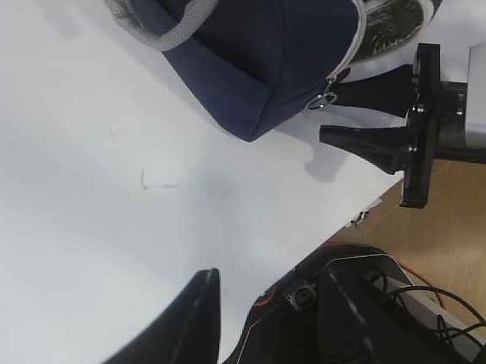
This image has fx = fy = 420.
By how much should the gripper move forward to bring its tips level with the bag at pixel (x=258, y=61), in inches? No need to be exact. Roughly 7 inches.
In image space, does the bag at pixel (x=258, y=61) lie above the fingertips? Yes.
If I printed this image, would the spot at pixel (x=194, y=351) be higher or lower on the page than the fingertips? In the image, the spot at pixel (x=194, y=351) appears lower than the fingertips.
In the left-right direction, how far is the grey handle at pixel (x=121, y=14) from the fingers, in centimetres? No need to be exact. Best guess: 11 centimetres left.
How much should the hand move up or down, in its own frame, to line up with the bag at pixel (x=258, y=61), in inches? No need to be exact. You'd move 2 inches up.
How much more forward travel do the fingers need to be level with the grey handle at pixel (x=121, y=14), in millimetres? The grey handle at pixel (x=121, y=14): 233 millimetres.
